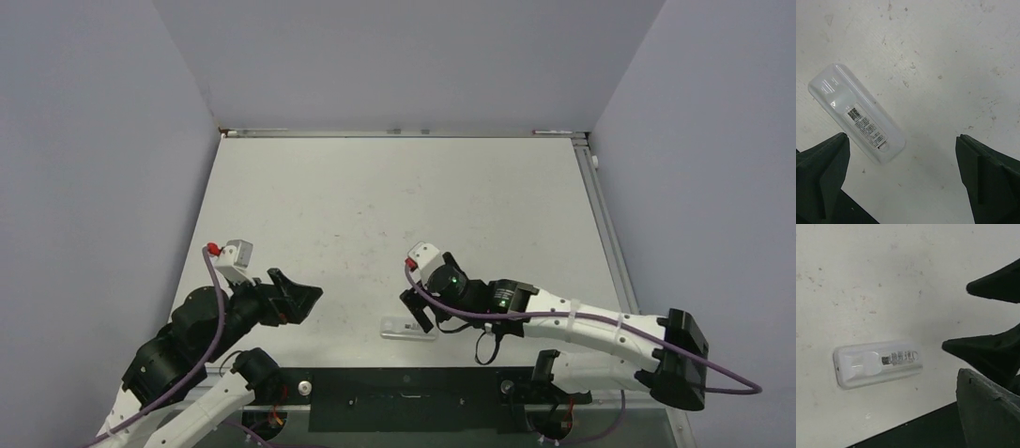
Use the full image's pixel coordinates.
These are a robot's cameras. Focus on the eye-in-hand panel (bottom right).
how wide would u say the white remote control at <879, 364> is Looks like 2.0 inches.
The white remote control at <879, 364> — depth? Close to 17.1 inches.
